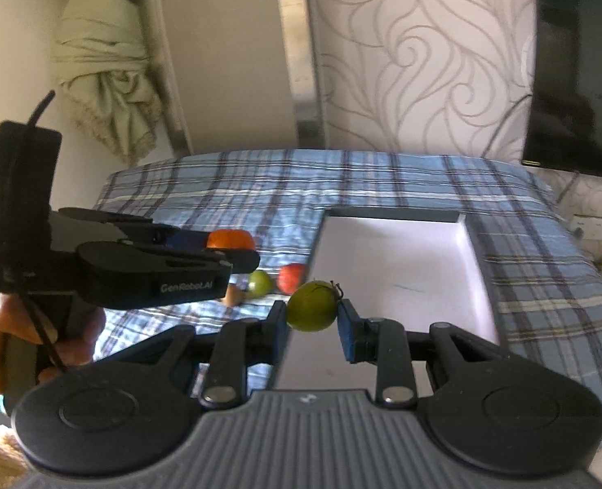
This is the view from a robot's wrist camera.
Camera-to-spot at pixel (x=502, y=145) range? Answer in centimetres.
~57.5 cm

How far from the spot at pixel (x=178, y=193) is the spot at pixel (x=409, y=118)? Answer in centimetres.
~51.1 cm

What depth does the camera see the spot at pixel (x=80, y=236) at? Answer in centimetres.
~13.0 cm

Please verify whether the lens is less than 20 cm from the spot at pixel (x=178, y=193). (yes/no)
no

